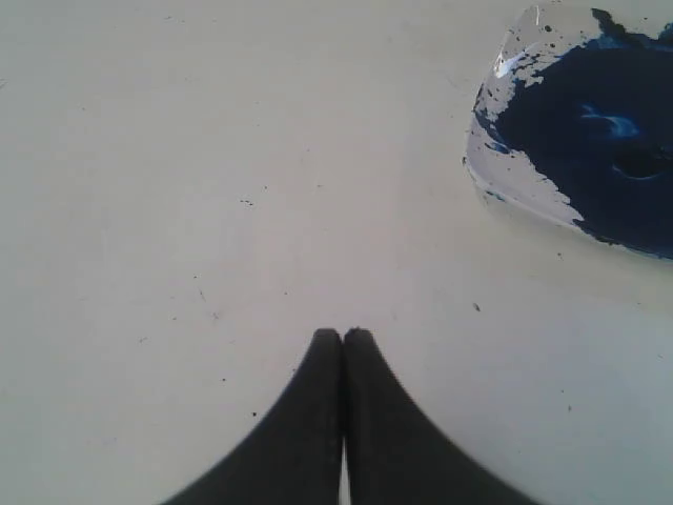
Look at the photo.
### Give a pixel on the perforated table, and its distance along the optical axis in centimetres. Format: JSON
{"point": null, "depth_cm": null}

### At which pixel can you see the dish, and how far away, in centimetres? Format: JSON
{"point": [493, 159], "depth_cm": 27}

